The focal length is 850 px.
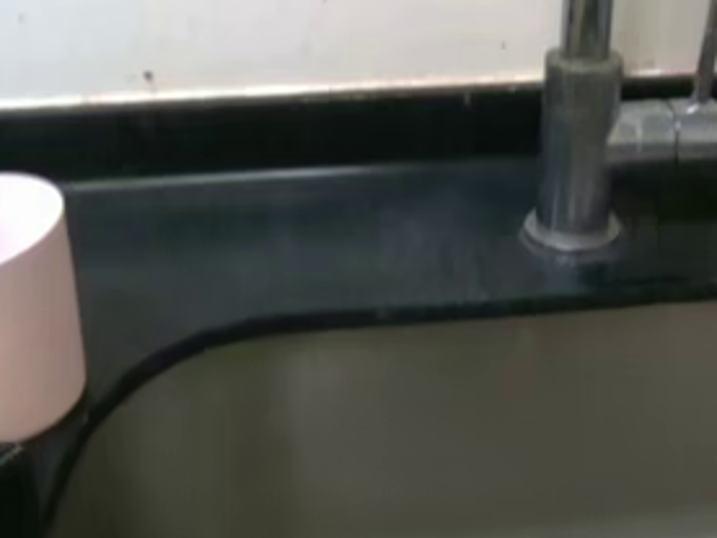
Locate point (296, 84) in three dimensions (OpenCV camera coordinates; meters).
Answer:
(-0.035, -0.109, 0.496)

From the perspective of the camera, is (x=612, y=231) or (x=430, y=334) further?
(x=612, y=231)

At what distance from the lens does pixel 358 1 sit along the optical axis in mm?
471

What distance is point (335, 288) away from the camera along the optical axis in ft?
1.364

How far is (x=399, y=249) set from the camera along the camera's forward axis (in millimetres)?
441

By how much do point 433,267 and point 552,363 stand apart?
0.247 ft

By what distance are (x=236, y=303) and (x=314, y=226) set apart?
0.076 metres

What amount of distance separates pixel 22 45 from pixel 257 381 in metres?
0.235

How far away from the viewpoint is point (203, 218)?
482 mm

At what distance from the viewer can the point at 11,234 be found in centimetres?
34.1

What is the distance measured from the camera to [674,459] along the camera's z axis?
1.453 feet

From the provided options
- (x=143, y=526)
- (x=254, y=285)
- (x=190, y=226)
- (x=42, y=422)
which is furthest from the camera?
(x=190, y=226)

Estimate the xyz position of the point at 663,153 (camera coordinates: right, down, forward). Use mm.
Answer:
(152, -57, 406)

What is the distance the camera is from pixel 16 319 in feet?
1.020

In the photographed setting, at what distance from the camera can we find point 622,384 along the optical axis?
420 millimetres

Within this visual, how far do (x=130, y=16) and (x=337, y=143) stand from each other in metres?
0.134

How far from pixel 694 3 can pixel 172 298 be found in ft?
1.122

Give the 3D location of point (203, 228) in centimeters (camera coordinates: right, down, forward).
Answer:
(-8.3, -2.2, 47.1)

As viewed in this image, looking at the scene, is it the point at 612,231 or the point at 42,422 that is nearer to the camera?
the point at 42,422

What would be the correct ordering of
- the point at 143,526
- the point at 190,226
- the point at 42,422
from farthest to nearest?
1. the point at 190,226
2. the point at 143,526
3. the point at 42,422

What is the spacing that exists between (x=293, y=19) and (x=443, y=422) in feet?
0.776

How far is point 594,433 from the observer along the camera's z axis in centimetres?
43.4
